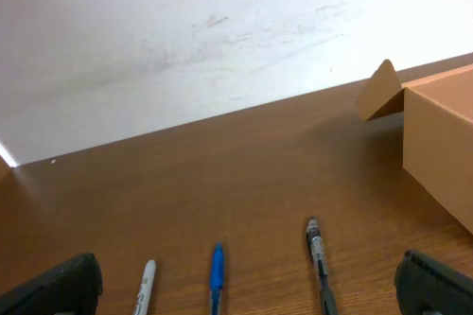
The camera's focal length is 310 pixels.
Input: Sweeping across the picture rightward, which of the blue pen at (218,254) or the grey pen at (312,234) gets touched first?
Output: The blue pen.
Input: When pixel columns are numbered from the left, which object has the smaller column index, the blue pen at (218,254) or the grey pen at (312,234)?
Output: The blue pen.
